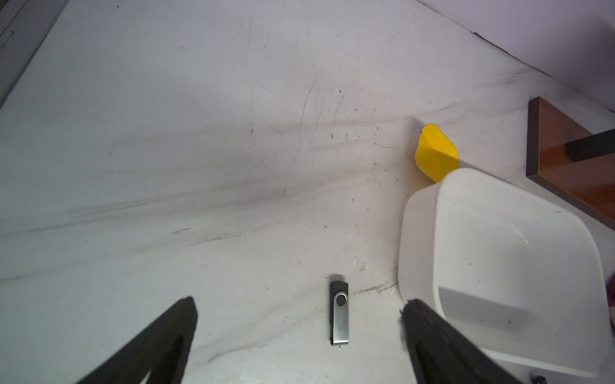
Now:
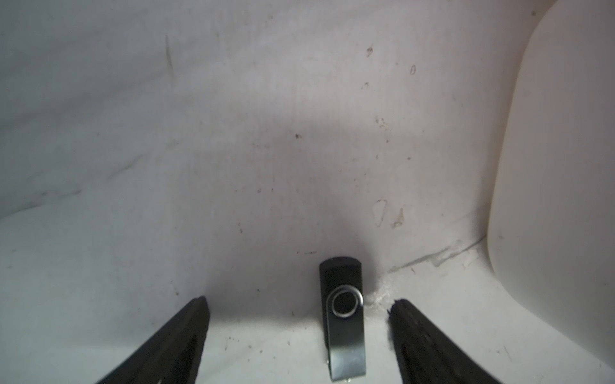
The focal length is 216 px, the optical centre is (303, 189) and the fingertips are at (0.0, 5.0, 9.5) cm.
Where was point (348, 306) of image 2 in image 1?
[342, 302]
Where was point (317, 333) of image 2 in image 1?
[326, 320]
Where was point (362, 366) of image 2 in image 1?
[347, 336]
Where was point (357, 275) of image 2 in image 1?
[347, 287]
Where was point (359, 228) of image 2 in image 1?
[346, 269]
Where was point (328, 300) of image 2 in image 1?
[334, 298]
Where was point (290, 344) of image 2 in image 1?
[313, 325]
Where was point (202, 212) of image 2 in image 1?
[285, 252]
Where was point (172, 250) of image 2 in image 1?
[270, 267]
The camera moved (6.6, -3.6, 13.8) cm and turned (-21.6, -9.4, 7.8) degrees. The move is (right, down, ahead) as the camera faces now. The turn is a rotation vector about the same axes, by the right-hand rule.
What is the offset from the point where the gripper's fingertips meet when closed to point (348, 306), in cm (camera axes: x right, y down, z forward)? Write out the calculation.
Same point in image 1: (342, 302)
Lens distortion: small, but non-square pixels can throw off triangulation
Depth ≈ 9.7 cm
Right of the camera ≈ 2.0 cm
Down from the camera ≈ 4.9 cm
From the fingertips = (right, down, depth) - fingertips = (2.0, 4.9, 9.7) - (0.0, 5.0, 9.5) = (2.0, -0.1, 0.2) cm
Between the fingers? maybe
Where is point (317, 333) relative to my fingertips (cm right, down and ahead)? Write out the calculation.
Same point in image 1: (326, 320)
Lens distortion: small
Corrected for the turn = (326, 320) rotated by (21.6, 9.4, -7.8) degrees = (368, 222)
Parallax in y = 222 - 333 = -111 px
Pixels from centre = 222 - 189 = 33 px
Depth = (focal length · move down - pixels from centre · move ahead) / parallax = (216 · (-3.6) - 33 · 13.8) / (-111) = (-777.6 - 455.4) / (-111) = -1233 / (-111) = 11.1 cm
Right of the camera ≈ 0.8 cm
Down from the camera ≈ 7.0 cm
From the fingertips = (right, down, depth) - fingertips = (0.8, 7.0, 11.1) - (0.0, 5.0, 9.5) = (0.8, 2.0, 1.6) cm
Between the fingers? no
